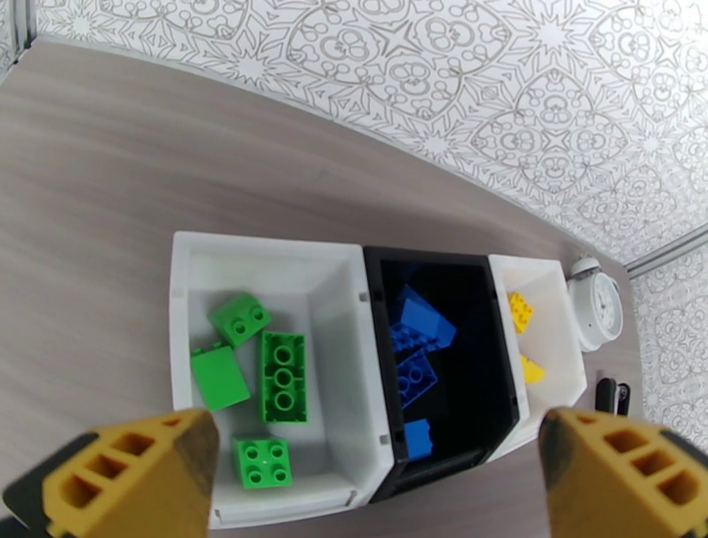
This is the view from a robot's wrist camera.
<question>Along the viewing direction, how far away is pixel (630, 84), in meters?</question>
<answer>about 0.311m</answer>
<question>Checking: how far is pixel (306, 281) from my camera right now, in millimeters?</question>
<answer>about 261mm</answer>
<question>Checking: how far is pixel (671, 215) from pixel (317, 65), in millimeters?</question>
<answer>about 671mm</answer>
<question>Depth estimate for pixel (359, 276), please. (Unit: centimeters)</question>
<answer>about 23.5cm</answer>
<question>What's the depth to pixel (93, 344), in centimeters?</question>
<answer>about 19.5cm</answer>
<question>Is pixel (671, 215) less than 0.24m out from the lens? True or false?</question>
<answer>false</answer>
